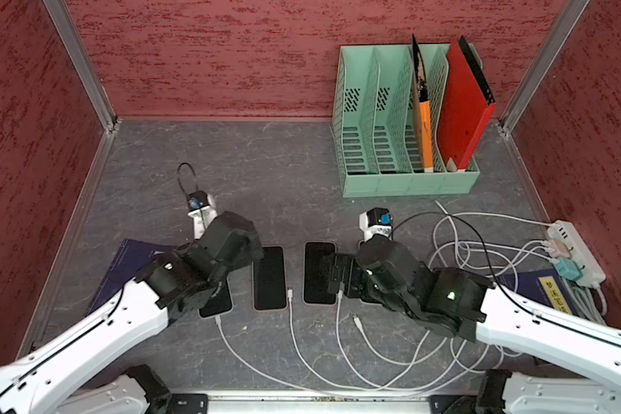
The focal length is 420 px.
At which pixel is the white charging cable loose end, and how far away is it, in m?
(380, 354), 0.820 m
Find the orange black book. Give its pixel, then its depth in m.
(424, 126), 0.893 m
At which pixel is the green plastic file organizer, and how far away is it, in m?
(379, 151), 1.155 m
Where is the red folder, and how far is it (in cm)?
(466, 104), 93.0 cm
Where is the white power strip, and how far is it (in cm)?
(592, 274), 90.0 cm
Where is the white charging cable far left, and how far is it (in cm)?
(240, 359), 81.8 cm
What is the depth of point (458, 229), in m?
1.00
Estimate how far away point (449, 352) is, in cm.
83.0
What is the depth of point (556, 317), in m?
0.48
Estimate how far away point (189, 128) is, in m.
1.22
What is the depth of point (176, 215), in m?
1.03
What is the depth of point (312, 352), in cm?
82.9
